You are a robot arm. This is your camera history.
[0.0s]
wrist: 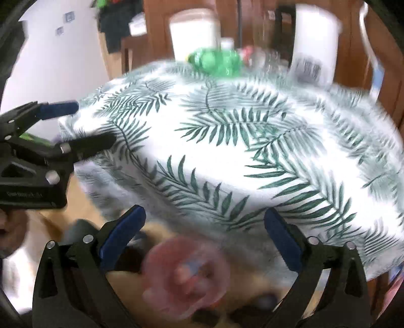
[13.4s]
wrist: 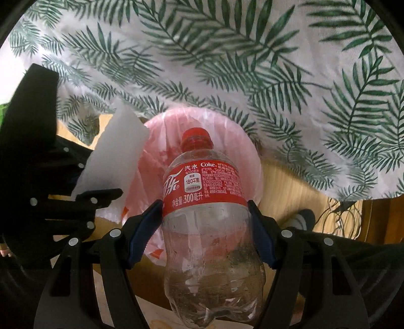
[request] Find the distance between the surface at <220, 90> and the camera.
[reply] 0.214m
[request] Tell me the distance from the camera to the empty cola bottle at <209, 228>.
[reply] 0.075m
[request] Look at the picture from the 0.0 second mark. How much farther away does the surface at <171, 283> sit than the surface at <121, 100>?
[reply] 0.257m
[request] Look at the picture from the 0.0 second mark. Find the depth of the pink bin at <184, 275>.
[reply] 0.572m
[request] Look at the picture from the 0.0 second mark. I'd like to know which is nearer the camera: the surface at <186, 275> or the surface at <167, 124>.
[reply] the surface at <167, 124>
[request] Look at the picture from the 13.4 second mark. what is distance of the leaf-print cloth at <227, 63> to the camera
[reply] 0.150m
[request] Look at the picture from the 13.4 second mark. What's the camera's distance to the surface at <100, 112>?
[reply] 0.454m
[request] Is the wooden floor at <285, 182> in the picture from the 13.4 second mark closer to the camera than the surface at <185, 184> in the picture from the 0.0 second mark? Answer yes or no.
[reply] no
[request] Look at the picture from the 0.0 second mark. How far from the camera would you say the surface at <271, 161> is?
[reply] 0.116m
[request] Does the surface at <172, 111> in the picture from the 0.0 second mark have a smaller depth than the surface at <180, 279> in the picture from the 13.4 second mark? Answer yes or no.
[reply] no
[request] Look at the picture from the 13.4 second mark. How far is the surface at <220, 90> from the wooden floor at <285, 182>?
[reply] 0.426m
